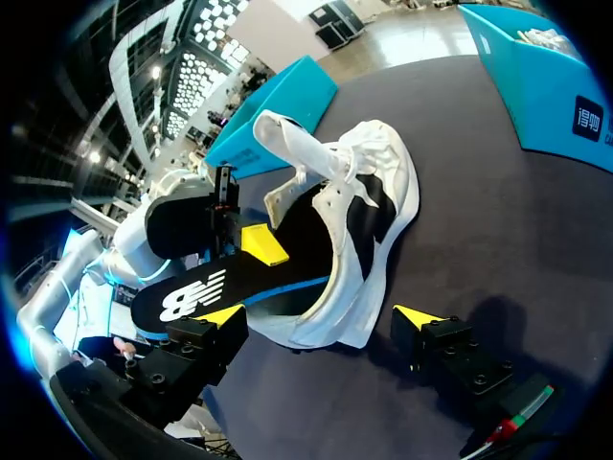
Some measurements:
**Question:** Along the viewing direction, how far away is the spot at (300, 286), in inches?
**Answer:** The camera is 5.5 inches from the spot at (300, 286).

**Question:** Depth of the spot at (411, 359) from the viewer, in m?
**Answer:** Estimated at 0.078 metres.

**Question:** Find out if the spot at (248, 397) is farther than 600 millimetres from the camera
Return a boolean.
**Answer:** false

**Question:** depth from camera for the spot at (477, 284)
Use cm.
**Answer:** Depth: 14.1 centimetres.

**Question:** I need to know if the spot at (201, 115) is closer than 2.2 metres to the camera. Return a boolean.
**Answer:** false

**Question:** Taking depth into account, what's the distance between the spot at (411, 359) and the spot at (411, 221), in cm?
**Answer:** Estimated: 16.3 centimetres.

